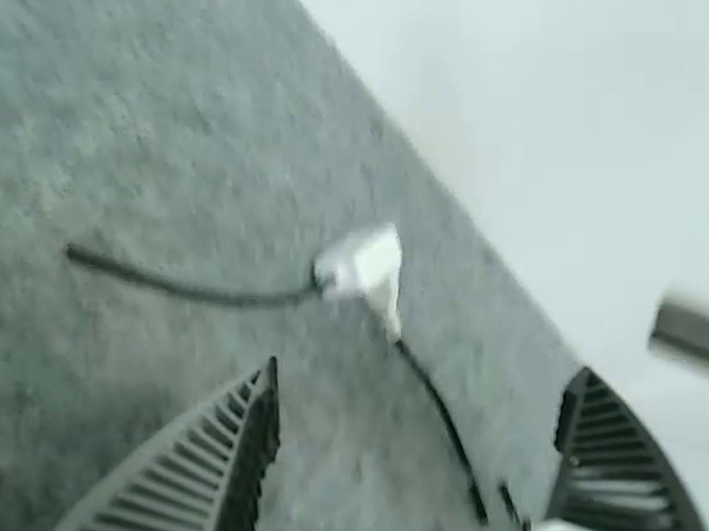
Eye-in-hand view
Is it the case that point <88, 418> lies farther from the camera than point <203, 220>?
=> no
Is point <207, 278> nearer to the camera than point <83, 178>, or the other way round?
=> point <83, 178>
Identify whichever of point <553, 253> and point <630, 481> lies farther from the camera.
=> point <553, 253>
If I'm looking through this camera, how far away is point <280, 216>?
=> 28.4 cm
